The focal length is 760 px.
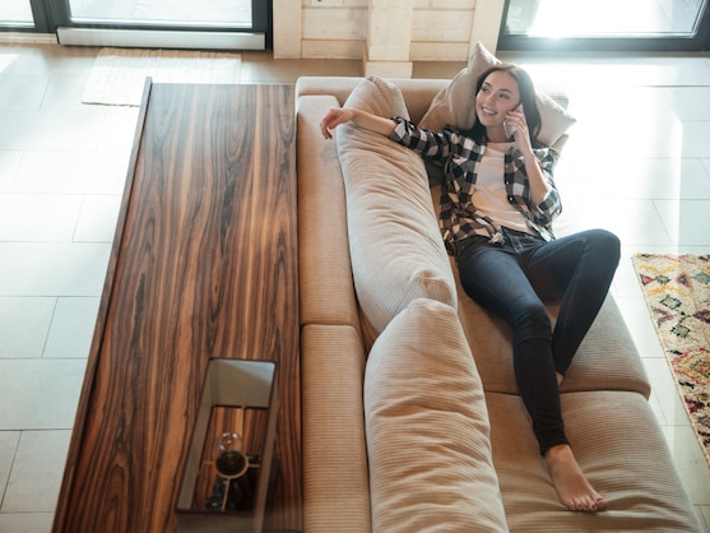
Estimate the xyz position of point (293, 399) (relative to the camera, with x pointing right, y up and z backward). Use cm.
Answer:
(-13, -28, -156)

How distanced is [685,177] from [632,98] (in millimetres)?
650

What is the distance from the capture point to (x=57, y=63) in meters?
3.69

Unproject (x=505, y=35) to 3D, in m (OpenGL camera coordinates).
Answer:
(0.80, 1.23, -4.01)

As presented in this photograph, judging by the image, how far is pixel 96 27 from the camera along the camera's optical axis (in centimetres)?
381

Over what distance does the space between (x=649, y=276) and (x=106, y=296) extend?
79.3 inches

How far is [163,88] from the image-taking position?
2.48m

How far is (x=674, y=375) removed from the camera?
8.23 feet

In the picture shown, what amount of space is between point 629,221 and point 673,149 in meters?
0.61

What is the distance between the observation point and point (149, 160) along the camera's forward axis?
2164 millimetres

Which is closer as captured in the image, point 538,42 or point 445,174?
point 445,174

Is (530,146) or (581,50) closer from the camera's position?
(530,146)

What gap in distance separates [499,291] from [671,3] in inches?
114

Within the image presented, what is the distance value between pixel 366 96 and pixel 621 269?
121 cm

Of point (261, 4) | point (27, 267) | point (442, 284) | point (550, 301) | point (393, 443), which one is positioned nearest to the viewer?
point (393, 443)

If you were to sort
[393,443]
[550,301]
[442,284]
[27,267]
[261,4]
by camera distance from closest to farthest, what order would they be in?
1. [393,443]
2. [442,284]
3. [550,301]
4. [27,267]
5. [261,4]

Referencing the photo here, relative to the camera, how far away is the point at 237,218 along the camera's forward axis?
6.52 ft

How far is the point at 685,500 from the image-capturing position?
1.77 metres

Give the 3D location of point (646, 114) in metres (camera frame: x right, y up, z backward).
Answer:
(1.41, 0.74, -3.68)

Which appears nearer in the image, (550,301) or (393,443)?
(393,443)

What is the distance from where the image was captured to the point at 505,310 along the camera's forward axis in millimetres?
2057

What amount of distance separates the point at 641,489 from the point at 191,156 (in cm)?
148

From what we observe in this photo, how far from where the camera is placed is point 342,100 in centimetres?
267
